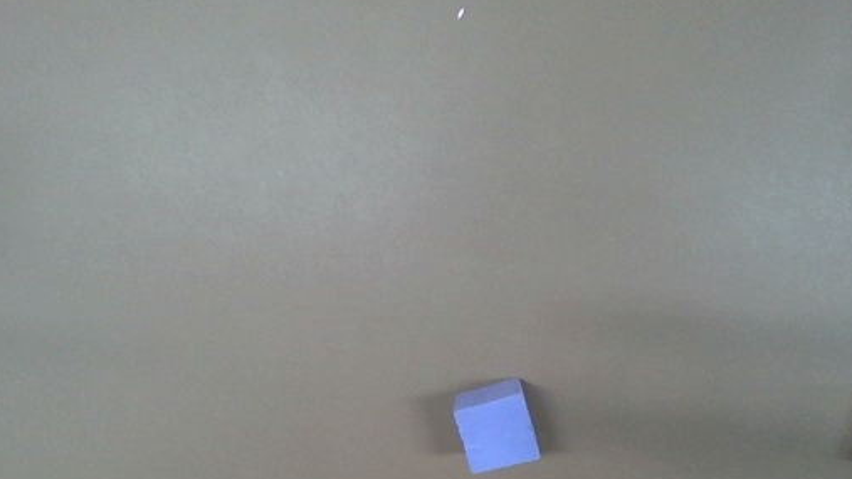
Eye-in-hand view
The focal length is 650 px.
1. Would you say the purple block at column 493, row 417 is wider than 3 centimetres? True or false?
True
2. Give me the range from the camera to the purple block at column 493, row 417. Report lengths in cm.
54.5 centimetres
